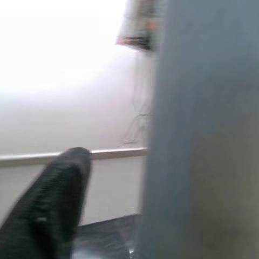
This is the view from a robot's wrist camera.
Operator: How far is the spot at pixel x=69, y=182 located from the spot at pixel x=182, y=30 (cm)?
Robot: About 5.9 cm, straight-line.
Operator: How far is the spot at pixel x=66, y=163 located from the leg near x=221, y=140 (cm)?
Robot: About 5.3 cm, straight-line.
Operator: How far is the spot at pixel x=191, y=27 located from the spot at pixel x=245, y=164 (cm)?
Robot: About 2.5 cm, straight-line.
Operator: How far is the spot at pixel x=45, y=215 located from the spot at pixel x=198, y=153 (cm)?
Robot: About 4.6 cm, straight-line.
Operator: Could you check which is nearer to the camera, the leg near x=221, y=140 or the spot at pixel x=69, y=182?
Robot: The leg near x=221, y=140 is in front.
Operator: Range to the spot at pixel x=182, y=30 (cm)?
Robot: It's roughly 3.2 cm from the lens.
